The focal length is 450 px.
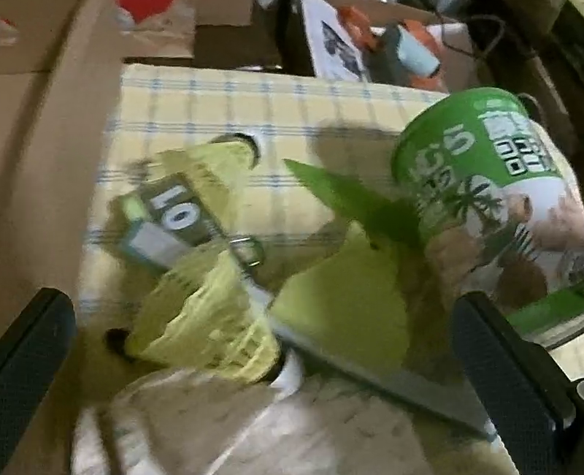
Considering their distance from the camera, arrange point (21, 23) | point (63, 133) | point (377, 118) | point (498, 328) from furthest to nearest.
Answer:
point (377, 118)
point (21, 23)
point (63, 133)
point (498, 328)

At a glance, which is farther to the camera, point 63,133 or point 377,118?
point 377,118

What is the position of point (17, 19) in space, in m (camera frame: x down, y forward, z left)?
(-0.158, 0.265, 0.208)

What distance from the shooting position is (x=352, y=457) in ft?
0.64

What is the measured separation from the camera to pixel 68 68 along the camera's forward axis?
0.20 m

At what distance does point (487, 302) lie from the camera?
4.10 inches

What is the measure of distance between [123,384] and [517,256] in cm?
20.4

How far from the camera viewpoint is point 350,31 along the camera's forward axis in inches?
27.45

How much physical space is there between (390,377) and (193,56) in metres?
0.57

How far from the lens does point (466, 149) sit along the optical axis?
0.748ft

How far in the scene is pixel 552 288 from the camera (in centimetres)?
18.2

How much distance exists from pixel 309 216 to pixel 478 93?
0.13 meters

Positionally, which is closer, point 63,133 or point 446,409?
point 63,133

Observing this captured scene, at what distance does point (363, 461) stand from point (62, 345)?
15.3 cm

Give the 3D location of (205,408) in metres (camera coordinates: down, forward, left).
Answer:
(0.075, 0.182, 0.036)

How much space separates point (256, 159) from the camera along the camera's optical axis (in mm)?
294

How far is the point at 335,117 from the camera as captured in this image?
1.146 feet

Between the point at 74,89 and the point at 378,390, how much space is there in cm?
22.0

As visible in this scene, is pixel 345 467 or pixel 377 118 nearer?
pixel 345 467

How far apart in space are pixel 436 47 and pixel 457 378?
636 millimetres

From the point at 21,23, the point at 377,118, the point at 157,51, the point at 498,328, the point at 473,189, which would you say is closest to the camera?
the point at 498,328

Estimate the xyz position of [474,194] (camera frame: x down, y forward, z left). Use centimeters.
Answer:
(-1.9, 21.8, -9.4)

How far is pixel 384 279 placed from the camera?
0.790 ft
